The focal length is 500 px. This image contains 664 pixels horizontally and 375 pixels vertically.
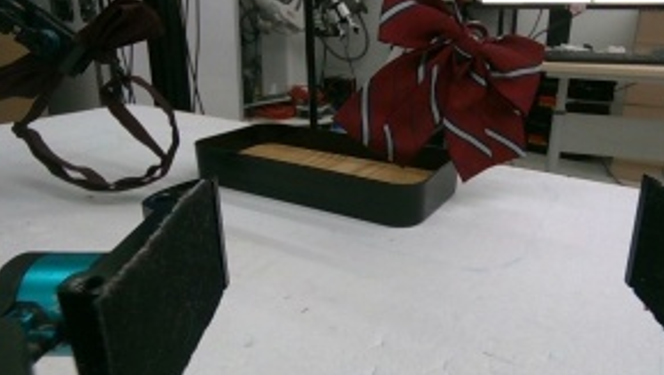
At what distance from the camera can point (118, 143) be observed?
52.9cm

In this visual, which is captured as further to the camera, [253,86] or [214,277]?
[253,86]

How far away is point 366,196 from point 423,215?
40mm

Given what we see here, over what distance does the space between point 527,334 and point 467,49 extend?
188 millimetres

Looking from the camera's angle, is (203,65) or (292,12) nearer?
(203,65)

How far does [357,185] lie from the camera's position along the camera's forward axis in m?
0.329

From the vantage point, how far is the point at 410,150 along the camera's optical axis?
344 millimetres

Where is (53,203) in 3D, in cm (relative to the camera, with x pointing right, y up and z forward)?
(-19.7, -1.1, 37.2)

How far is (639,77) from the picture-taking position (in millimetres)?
1242

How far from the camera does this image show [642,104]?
2.193 meters

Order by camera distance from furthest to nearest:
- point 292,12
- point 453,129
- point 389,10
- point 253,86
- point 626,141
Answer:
point 253,86 > point 292,12 > point 626,141 > point 453,129 > point 389,10

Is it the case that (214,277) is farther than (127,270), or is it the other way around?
(214,277)

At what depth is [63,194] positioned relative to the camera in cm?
38.9

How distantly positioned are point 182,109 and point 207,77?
1002mm

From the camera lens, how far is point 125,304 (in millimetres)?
66

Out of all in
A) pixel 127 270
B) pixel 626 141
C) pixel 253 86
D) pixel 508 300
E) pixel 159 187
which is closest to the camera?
pixel 127 270

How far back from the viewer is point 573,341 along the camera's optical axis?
209mm

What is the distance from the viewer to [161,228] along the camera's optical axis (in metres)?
0.078

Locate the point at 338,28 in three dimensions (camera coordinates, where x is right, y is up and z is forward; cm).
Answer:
(4.8, 96.7, 304.0)

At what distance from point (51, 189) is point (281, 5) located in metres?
2.632

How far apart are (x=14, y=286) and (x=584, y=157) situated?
298.6 centimetres

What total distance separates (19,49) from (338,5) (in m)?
1.718

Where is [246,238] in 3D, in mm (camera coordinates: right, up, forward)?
(-51, -31, 314)
